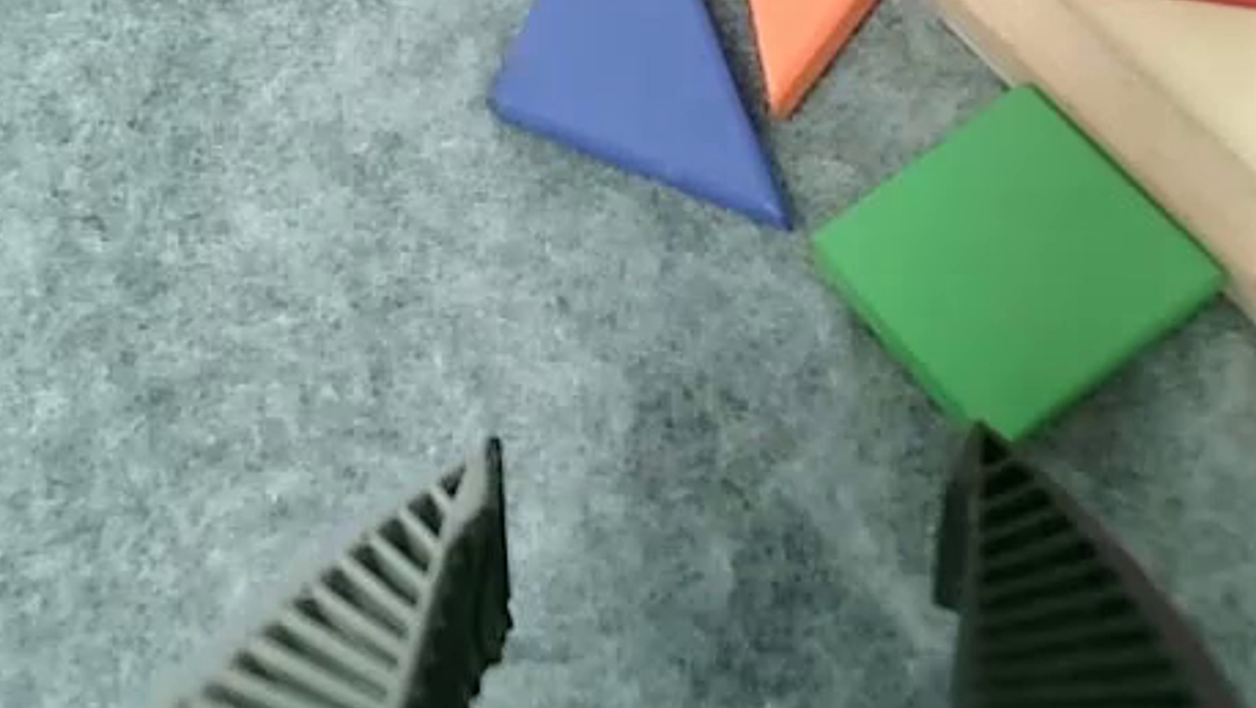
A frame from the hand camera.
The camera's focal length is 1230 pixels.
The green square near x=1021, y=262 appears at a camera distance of 15.3 centimetres.
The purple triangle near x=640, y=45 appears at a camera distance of 17.3 centimetres.
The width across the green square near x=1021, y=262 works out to 3.7 centimetres.
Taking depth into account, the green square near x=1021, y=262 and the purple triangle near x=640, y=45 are 6.0 centimetres apart.
